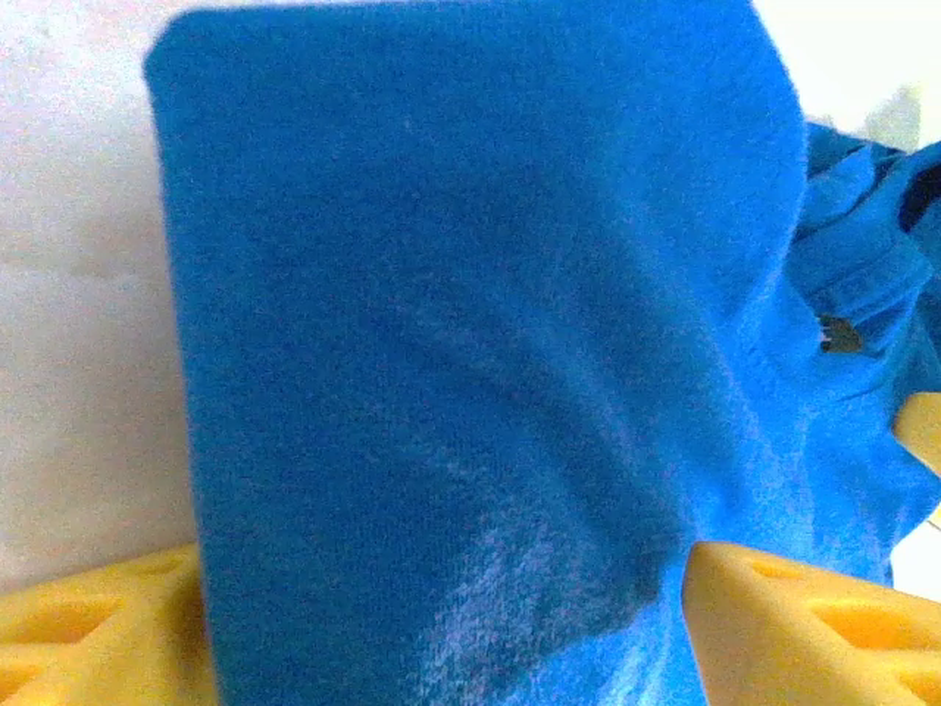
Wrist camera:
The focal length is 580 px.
In the camera's picture, would you move the gripper up or down to point at the shirt at (471, 324)?
Answer:
up
Depth of the shirt at (471, 324) from the viewer? Spell it out.
Answer:
eighty millimetres
